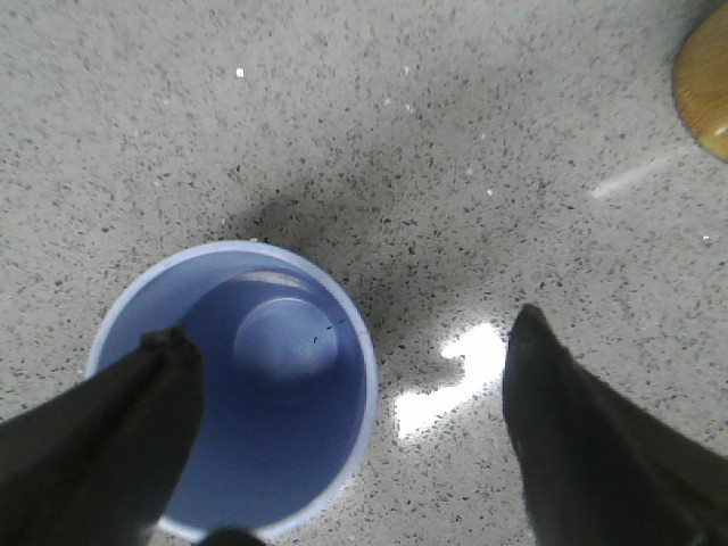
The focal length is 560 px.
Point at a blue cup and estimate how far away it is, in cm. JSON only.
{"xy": [279, 332], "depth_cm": 25.5}
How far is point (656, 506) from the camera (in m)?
0.07
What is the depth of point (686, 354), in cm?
25.2
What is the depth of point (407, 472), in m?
0.25
